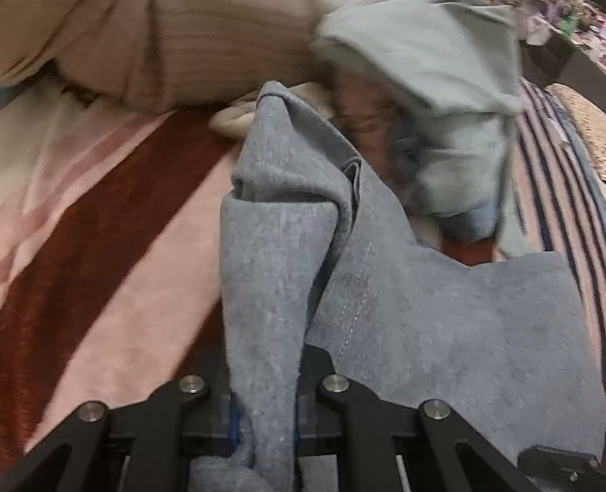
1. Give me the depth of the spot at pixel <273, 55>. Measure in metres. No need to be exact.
0.24 metres
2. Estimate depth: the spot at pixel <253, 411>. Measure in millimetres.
75 millimetres
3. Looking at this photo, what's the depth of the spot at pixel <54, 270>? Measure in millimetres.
169 millimetres
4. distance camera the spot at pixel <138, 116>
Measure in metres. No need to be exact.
0.26 metres
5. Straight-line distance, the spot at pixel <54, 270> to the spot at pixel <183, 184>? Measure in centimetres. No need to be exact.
12 centimetres
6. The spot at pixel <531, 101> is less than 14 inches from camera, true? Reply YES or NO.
NO
